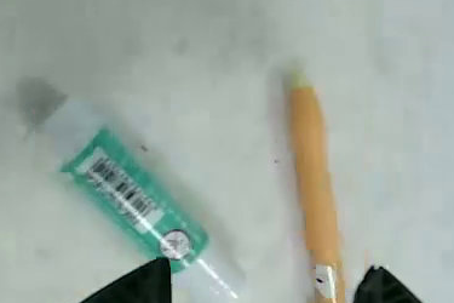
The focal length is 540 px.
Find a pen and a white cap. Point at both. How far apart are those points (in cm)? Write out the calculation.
Pen: at (306, 124), depth ≈ 19.7 cm
White cap: at (212, 281), depth ≈ 19.3 cm
Gap across the image ≈ 6.6 cm
Depth gap = 19.7 - 19.3 = 0.4 cm
Distance = sqrt(gap across the image^2 + depth gap^2) = sqrt(6.6^2 + 0.4^2) = 6.6 cm
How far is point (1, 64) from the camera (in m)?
0.166
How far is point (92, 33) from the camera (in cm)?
17.3
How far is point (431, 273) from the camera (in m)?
0.235
